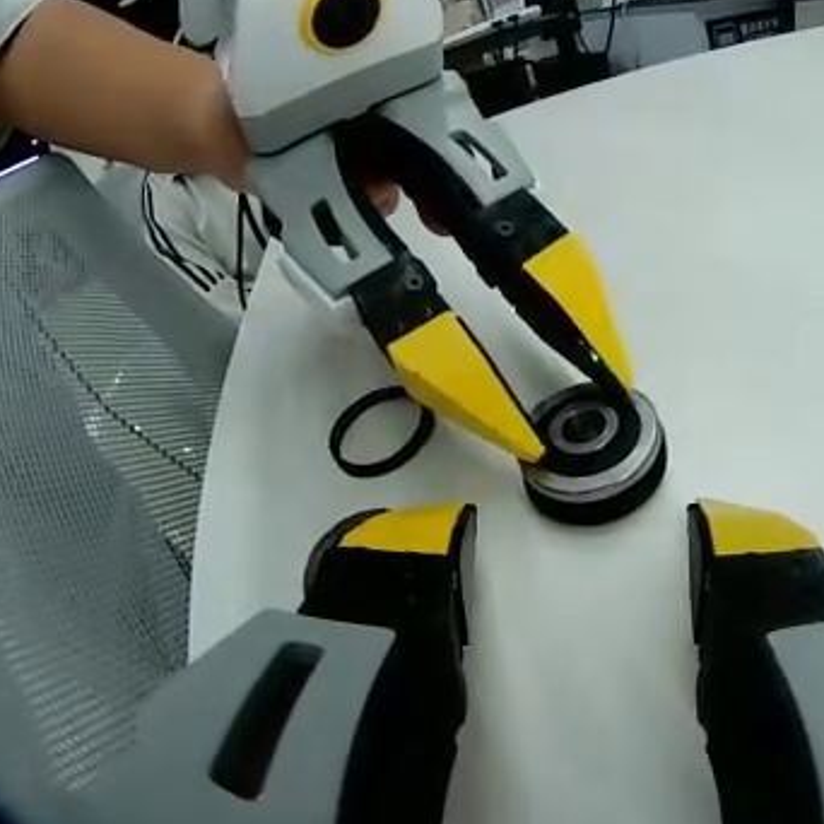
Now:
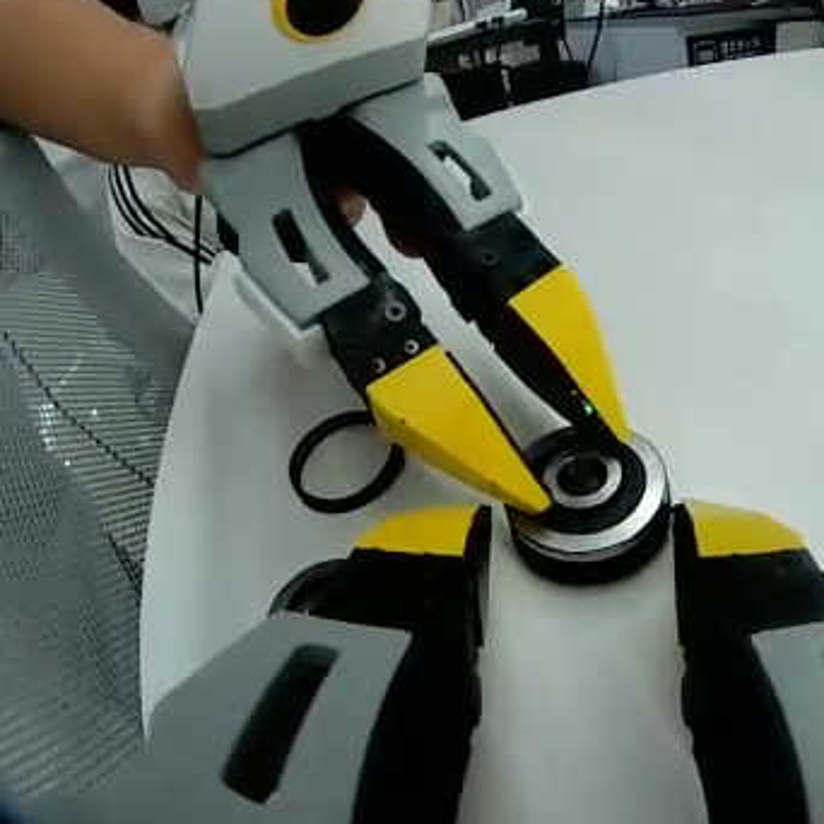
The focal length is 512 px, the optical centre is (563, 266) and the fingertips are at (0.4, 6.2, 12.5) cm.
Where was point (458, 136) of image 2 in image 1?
[476, 125]
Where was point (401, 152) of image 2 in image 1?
[426, 143]
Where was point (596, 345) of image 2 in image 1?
[601, 302]
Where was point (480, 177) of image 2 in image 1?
[497, 160]
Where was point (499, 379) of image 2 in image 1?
[518, 337]
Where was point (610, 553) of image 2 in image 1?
[608, 492]
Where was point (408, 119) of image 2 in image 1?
[430, 113]
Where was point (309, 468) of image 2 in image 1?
[349, 438]
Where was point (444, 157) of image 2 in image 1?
[464, 145]
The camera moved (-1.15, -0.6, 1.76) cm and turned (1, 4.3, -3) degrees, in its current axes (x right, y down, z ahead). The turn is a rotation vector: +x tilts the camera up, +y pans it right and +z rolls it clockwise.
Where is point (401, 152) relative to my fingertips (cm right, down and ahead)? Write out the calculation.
Same point in image 1: (426, 143)
Lens distortion: too large to triangulate
Depth by eye ≈ 14.0 cm
Right of the camera ≈ -4.7 cm
Down from the camera ≈ -3.3 cm
Offset = (right, down, depth) - fingertips = (-4.7, -3.3, 14.0) - (0.4, 6.2, 12.5) = (-5.1, -9.5, 1.5) cm
Between the fingers? no
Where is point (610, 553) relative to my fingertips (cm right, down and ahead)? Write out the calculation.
Same point in image 1: (608, 492)
Lens distortion: large, but it mostly cancels out here
Corrected for the turn = (608, 492) rotated by (-1, -4.3, 3) degrees = (558, 503)
Disparity in x = 558 - 610 = -52 px
Pixels from centre = 558 - 563 = -5 px
Depth = (focal length × move right - pixels from centre × move ahead) / disparity = (512 × (-1.15) - (-5) × 1.76) / (-52) = (-588.8 - (-8.8)) / (-52) = -580 / (-52) = 11.2 cm
Right of the camera ≈ 1.2 cm
Down from the camera ≈ 7.1 cm
Offset = (right, down, depth) - fingertips = (1.2, 7.1, 11.2) - (0.4, 6.2, 12.5) = (0.8, 0.9, -1.3) cm
Between the fingers? yes
